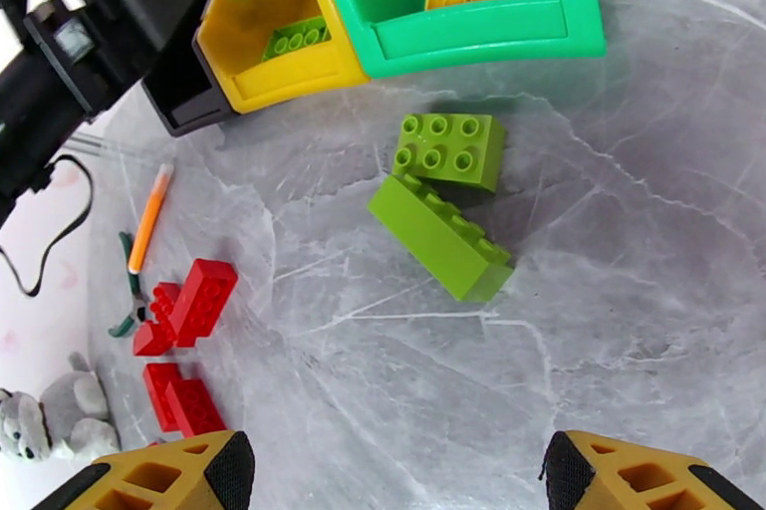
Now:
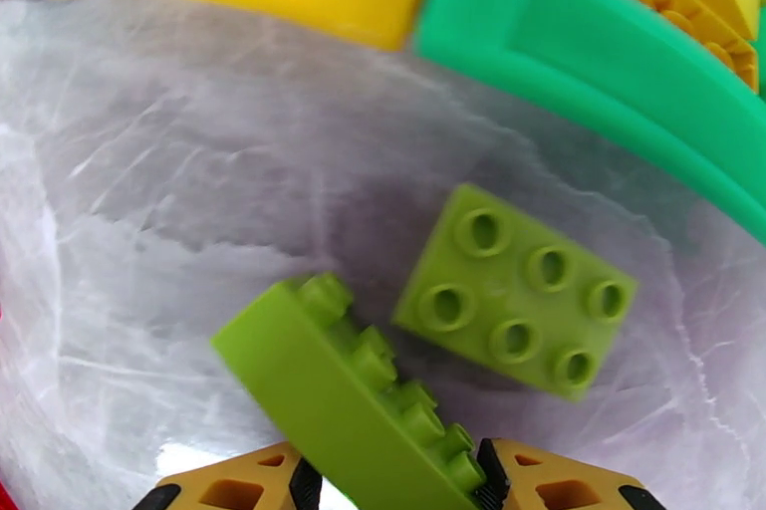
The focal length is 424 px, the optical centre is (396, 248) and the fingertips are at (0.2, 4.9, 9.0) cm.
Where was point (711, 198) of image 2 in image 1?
[527, 57]
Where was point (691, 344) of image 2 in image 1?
[592, 146]
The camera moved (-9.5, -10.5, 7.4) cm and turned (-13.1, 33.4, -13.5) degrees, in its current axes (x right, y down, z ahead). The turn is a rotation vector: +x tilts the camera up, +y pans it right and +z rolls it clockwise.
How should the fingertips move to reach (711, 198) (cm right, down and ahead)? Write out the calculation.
In image 1: (527, 57)
Lens distortion: too large to triangulate
Depth ≈ 7.5 cm
Right of the camera ≈ 7.3 cm
Down from the camera ≈ -1.2 cm
From the fingertips = (right, down, depth) - fingertips = (7.3, -1.2, 7.5) - (0.2, 4.9, 9.0) = (7.1, -6.1, -1.5) cm
Between the fingers? no
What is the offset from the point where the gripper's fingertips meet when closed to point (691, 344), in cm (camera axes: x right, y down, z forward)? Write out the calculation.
In image 1: (592, 146)
Lens distortion: too large to triangulate
Depth ≈ 10.4 cm
Right of the camera ≈ 9.3 cm
Down from the camera ≈ 3.0 cm
From the fingertips = (right, down, depth) - fingertips = (9.3, 3.0, 10.4) - (0.2, 4.9, 9.0) = (9.1, -1.9, 1.4) cm
Between the fingers? no
